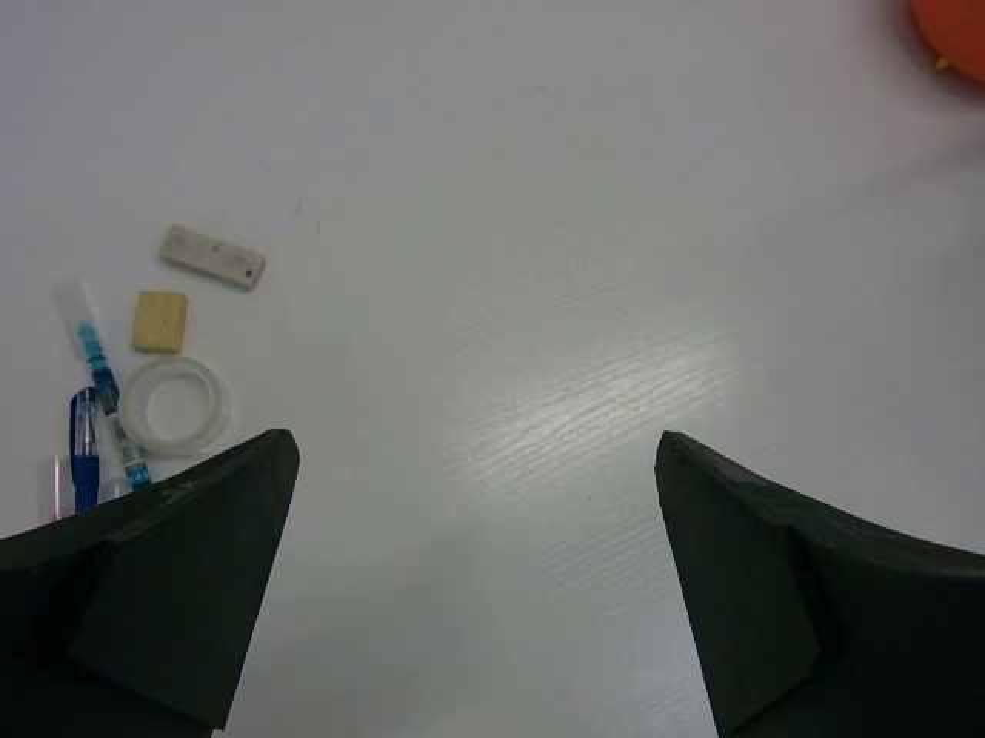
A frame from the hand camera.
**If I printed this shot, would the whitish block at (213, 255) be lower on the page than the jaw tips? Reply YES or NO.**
NO

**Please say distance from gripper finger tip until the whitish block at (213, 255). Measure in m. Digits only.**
0.255

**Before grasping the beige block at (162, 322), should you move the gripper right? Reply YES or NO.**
NO

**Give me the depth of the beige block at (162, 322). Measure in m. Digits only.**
0.323

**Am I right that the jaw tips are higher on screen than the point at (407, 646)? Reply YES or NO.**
YES

